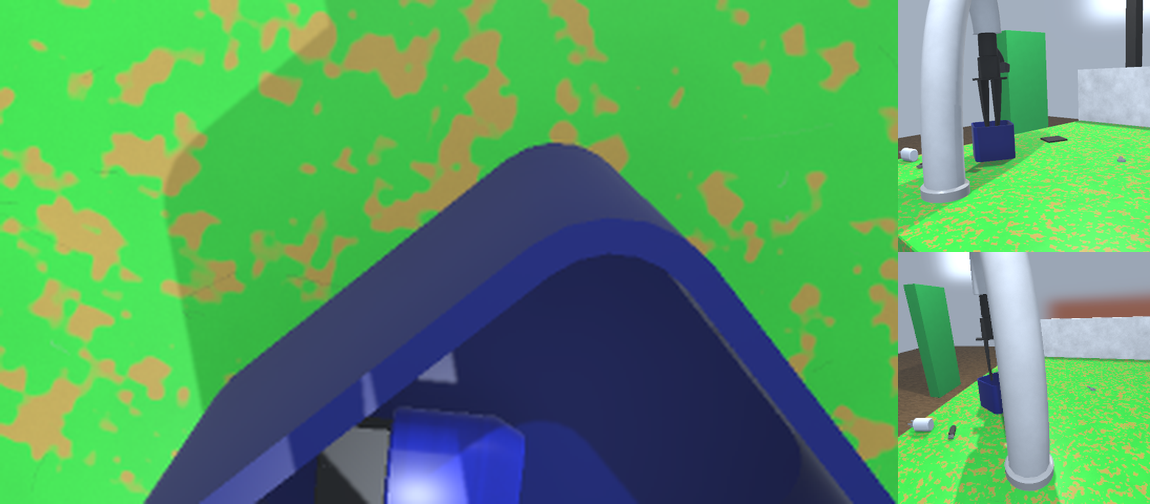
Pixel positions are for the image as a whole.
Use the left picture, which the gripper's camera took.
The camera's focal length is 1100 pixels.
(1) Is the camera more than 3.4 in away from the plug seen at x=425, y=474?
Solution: yes
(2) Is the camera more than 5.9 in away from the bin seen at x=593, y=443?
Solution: yes
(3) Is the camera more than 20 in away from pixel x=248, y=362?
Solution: no
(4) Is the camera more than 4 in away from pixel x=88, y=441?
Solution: yes
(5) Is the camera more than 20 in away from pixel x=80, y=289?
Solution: no
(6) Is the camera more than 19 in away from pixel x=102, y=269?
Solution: no
